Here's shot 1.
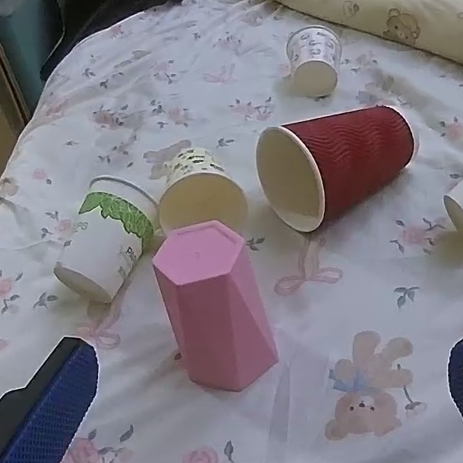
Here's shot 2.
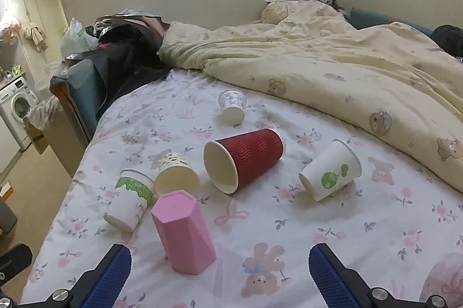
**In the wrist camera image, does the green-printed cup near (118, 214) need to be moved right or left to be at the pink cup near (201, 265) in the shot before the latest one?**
Right

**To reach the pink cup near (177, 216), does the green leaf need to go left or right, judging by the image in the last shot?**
Left

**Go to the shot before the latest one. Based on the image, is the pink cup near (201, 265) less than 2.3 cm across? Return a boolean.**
False

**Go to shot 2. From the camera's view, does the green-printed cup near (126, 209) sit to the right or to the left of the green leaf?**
Left

